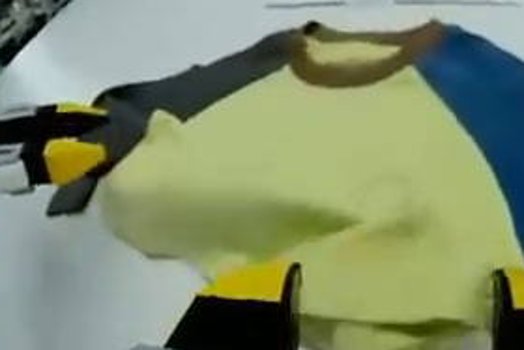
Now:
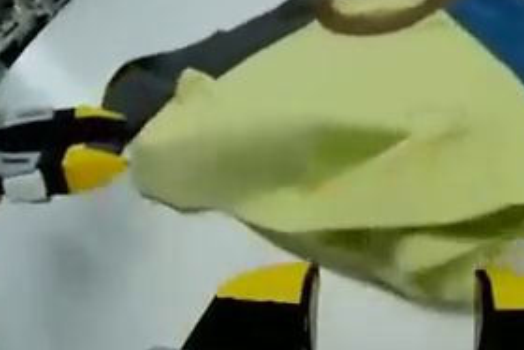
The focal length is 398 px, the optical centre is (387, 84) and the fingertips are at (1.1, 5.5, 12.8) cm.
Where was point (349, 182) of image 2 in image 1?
[299, 257]
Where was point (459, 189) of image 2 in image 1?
[409, 284]
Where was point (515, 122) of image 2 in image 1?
[473, 205]
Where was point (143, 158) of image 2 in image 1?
[113, 199]
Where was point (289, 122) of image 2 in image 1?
[251, 180]
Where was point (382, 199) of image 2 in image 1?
[334, 284]
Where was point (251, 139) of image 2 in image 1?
[214, 194]
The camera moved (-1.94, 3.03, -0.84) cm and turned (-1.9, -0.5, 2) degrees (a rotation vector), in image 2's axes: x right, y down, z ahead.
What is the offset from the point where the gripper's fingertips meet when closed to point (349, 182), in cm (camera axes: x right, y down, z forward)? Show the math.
Same point in image 1: (299, 257)
Lens distortion: too large to triangulate
Depth by eye ≈ 18.3 cm
Right of the camera = (x − centre x) × depth ÷ focal length = (349 − 387) × 18.3 ÷ 398 = -1.7 cm
Down from the camera = (y − centre y) × depth ÷ focal length = (182 − 84) × 18.3 ÷ 398 = 4.5 cm
Offset = (right, down, depth) − fingertips = (-1.7, 4.5, 18.3) − (1.1, 5.5, 12.8) = (-2.8, -1.0, 5.5) cm
Between the fingers? no
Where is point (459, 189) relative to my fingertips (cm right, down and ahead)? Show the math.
Same point in image 1: (409, 284)
Lens distortion: too large to triangulate
Depth by eye ≈ 14.7 cm
Right of the camera = (x − centre x) × depth ÷ focal length = (459 − 387) × 14.7 ÷ 398 = 2.7 cm
Down from the camera = (y − centre y) × depth ÷ focal length = (189 − 84) × 14.7 ÷ 398 = 3.9 cm
Offset = (right, down, depth) − fingertips = (2.7, 3.9, 14.7) − (1.1, 5.5, 12.8) = (1.6, -1.6, 1.9) cm
Between the fingers? no
